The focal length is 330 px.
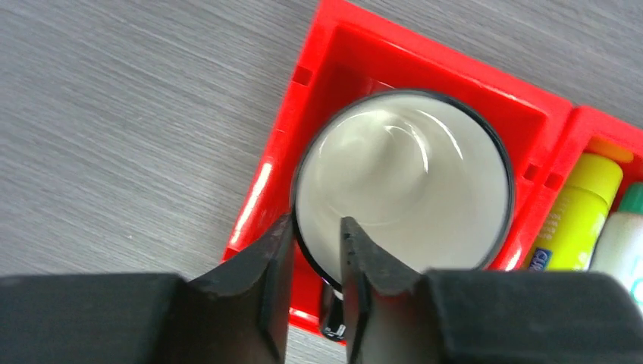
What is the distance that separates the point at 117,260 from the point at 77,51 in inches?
5.81

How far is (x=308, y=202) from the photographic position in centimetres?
14.3

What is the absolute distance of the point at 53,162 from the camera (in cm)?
22.9

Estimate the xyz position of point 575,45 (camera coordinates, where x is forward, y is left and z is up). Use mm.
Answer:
(209, -164, 89)

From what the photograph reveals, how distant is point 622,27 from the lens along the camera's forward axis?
206 mm

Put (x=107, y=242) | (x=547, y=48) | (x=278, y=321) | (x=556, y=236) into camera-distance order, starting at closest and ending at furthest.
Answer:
1. (x=278, y=321)
2. (x=556, y=236)
3. (x=547, y=48)
4. (x=107, y=242)

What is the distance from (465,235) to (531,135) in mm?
56

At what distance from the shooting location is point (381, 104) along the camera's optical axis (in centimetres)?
13.4

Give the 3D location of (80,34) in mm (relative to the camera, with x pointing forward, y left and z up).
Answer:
(213, 159, 99)

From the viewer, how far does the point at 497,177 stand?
0.130 meters

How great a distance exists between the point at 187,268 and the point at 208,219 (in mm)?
42

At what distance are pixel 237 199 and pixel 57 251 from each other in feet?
0.468

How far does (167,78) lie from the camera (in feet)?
0.713

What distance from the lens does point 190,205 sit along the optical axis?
0.762 feet

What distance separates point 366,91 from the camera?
0.203m

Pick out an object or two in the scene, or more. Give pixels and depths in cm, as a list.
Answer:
- pale cup (402, 174): 16.4 cm
- red bin (334, 30): 14.1 cm

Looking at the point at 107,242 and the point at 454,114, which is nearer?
the point at 454,114

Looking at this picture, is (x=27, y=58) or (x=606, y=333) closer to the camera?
(x=606, y=333)
